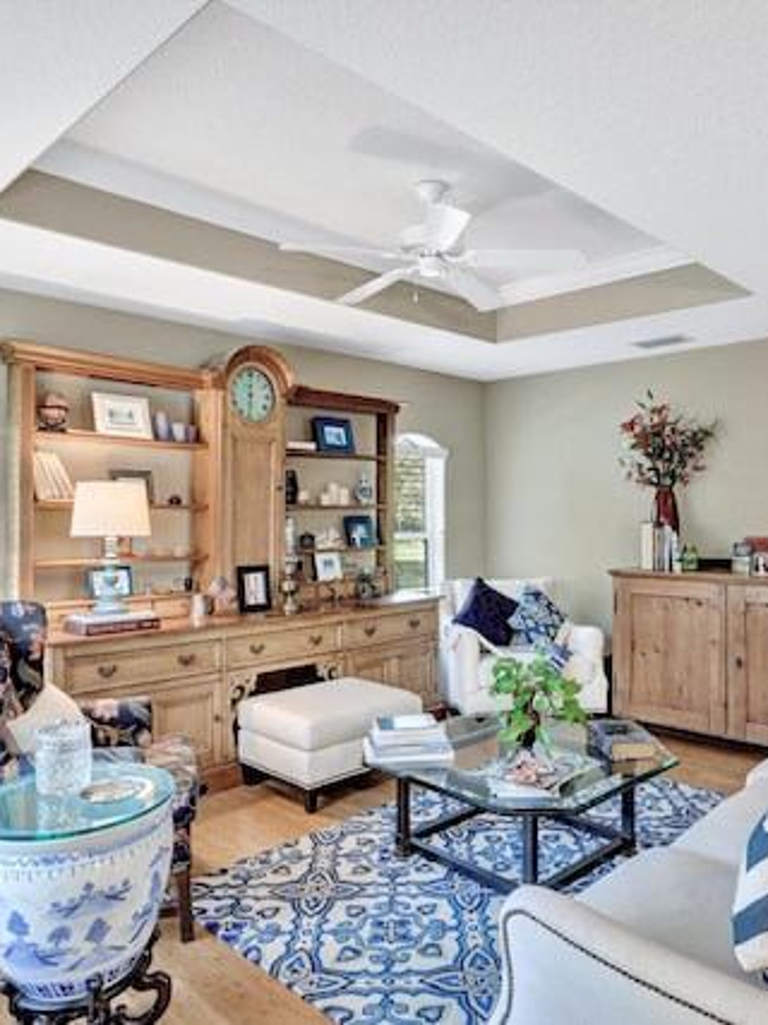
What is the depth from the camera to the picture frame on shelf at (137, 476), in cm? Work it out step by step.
Edges: (108, 470), (156, 499)
Actual size across the line of sight ≈ 30.2 cm
Size in pixels = √((156 − 108)² + (499 − 470)²) = 56 px
Focal length ≈ 750 px
Depth = focal length × actual size / size in pixels = 750 × 30.2 / 56 = 404.5 cm
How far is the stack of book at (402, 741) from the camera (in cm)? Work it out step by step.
Edges: (362, 743), (448, 739)
Actual size across the line of sight ≈ 33.4 cm
Size in pixels = √((448 − 362)² + (743 − 739)²) = 86 px
Depth = focal length × actual size / size in pixels = 750 × 33.4 / 86 = 291.3 cm
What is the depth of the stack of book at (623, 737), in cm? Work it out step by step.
Edges: (588, 741), (658, 741)
Actual size across the line of sight ≈ 26.8 cm
Size in pixels = 658 − 588 = 70 px
Depth = focal length × actual size / size in pixels = 750 × 26.8 / 70 = 287.1 cm
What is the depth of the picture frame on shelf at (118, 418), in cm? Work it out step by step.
Edges: (92, 413), (151, 419)
Actual size across the line of sight ≈ 31.4 cm
Size in pixels = √((151 − 92)² + (419 − 413)²) = 59 px
Depth = focal length × actual size / size in pixels = 750 × 31.4 / 59 = 399.2 cm
